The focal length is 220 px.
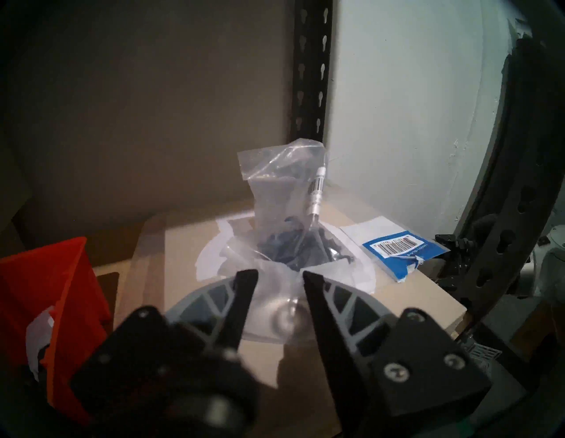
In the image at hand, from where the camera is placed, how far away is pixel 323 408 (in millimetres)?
82

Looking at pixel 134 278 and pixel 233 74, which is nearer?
pixel 134 278

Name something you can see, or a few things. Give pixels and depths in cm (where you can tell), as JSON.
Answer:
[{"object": "flat tan box", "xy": [306, 351], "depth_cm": 10.6}, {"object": "white barcode label", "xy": [397, 248], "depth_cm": 17.1}, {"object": "clear plastic bag", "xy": [283, 208]}, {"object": "red bin", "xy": [61, 306]}]

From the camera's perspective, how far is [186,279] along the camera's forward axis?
0.477ft

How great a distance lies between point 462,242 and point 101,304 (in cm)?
47.4

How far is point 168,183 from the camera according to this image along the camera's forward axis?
0.992ft

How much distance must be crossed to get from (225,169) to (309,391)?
1.002 ft

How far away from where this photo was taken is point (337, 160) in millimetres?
420

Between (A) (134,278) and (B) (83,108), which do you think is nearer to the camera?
(A) (134,278)

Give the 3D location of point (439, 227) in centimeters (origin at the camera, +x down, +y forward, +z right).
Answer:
(3.8, 78.7, 62.6)

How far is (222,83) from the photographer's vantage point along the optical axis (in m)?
0.271

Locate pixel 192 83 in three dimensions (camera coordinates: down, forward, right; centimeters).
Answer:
(-17.2, 25.5, -11.4)

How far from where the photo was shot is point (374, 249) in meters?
0.170

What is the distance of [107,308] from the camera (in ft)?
0.491

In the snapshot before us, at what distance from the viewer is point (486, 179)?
23.99 inches

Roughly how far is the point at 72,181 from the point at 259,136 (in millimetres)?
273

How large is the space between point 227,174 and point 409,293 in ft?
0.951
